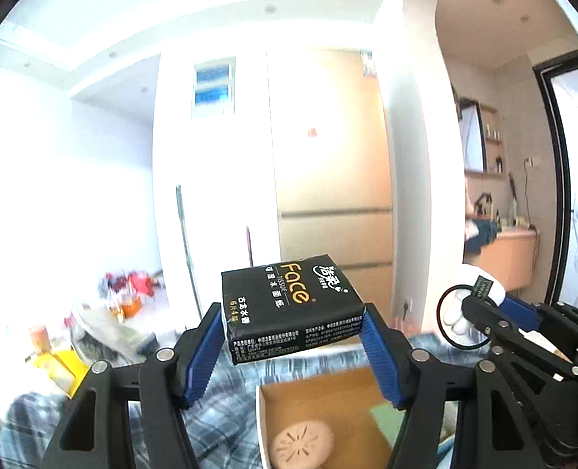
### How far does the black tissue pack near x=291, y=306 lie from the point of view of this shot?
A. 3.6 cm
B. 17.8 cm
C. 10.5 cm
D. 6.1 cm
C.

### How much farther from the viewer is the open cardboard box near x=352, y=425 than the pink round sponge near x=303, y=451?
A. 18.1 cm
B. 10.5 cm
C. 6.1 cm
C.

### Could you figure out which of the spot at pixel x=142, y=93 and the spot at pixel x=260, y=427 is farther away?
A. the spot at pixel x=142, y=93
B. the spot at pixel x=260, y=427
A.

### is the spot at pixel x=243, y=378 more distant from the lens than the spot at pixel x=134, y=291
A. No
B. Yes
A.

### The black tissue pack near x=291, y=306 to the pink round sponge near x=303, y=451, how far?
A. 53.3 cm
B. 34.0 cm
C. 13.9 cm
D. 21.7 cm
D.

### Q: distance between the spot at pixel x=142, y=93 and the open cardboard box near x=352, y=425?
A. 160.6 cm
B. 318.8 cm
B.

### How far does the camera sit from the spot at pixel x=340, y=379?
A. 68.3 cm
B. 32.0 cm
B.

